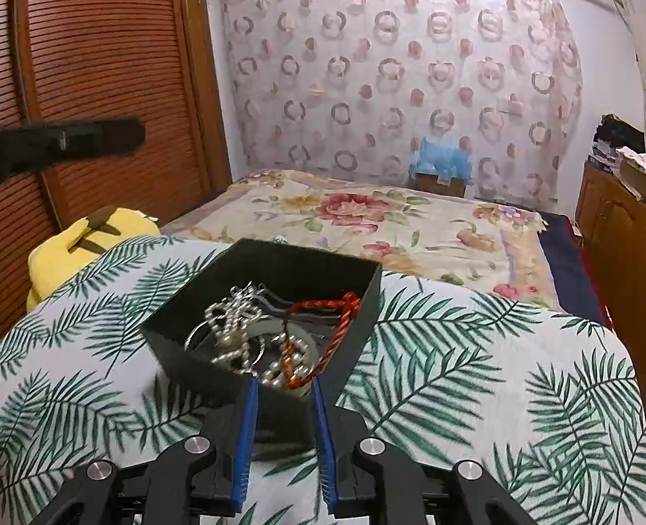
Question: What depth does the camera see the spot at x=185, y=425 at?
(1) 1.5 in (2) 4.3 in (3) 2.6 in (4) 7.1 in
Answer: 4

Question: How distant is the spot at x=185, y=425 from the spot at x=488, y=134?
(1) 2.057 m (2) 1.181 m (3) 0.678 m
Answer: 1

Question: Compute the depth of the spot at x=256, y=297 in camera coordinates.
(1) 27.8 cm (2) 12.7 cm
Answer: 1

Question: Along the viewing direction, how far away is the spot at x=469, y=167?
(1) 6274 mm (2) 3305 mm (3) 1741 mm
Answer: 3

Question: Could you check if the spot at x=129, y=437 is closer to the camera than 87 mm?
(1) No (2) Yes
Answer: 1

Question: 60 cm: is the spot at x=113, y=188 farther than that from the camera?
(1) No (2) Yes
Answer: 2

